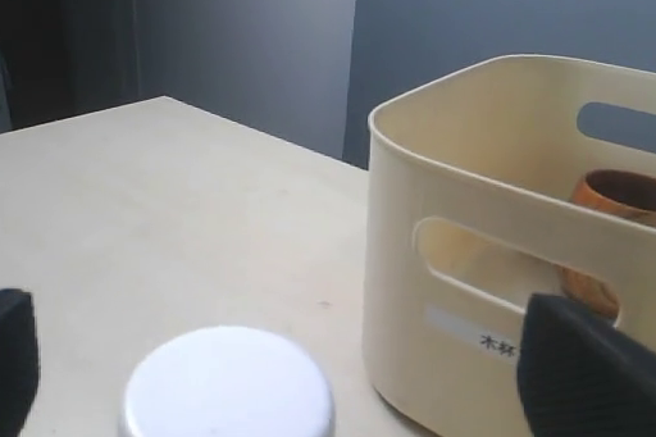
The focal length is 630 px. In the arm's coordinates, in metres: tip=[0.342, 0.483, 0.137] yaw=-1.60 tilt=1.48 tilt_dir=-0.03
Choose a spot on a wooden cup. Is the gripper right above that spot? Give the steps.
Wooden cup: at (639, 199)
Where the gripper would land: (282, 355)
Gap right in the picture ~ 0.227 m
Gap up in the picture ~ 0.255 m
Picture right, in the arm's axes = (cos(yaw), sin(yaw)) = (cos(-1.60), sin(-1.60)) = (-0.029, -1.000)
Picture up, in the arm's axes = (-sin(yaw), cos(yaw)) = (1.000, -0.029)
Move = gap right * picture right + gap up * picture up = 0.227 * (-0.029, -1.000) + 0.255 * (1.000, -0.029) = (0.248, -0.234) m
Target = tip + move = (0.342, 0.483) + (0.248, -0.234) = (0.590, 0.249) m
Distance to move = sqrt(0.248**2 + (-0.234)**2) = 0.341 m
Lined up (within 0.02 m)? 0.341 >= 0.02, so no
